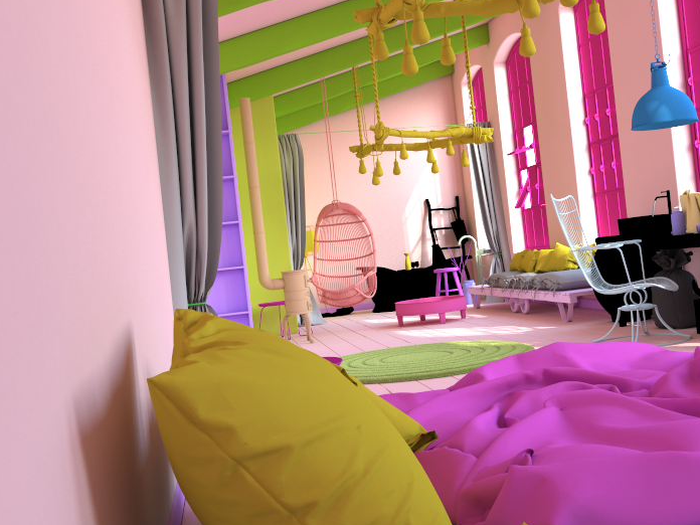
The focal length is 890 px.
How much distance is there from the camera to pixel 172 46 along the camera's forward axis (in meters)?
4.72

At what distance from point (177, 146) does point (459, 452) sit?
9.62ft

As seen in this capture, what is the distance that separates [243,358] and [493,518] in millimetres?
647

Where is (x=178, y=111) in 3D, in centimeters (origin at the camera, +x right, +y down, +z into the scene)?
(-89, -79, 471)

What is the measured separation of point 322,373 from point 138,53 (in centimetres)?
263

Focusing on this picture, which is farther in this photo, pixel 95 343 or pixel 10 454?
pixel 95 343

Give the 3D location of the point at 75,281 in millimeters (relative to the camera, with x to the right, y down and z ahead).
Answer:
(-489, 33, 1624)

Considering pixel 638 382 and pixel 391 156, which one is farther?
pixel 391 156

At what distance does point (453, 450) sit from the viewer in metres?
2.32

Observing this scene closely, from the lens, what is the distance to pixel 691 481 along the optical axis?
1.89 metres

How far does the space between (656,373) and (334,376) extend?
151 centimetres

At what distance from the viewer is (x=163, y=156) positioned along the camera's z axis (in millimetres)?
4671

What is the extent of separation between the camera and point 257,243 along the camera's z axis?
33.0 feet

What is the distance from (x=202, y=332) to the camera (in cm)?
203

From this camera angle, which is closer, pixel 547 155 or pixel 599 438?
pixel 599 438

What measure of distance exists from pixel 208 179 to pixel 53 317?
3.51 m

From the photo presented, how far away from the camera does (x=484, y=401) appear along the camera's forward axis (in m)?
2.92

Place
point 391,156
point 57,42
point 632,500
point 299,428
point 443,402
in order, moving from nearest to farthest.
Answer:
point 299,428
point 57,42
point 632,500
point 443,402
point 391,156

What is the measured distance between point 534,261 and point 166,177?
711cm

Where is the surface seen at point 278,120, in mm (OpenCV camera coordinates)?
(-1168, -2324, 14630)

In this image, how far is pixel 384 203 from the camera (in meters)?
15.0

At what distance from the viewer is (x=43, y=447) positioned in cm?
121

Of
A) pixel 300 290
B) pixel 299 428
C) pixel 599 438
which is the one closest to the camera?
pixel 299 428
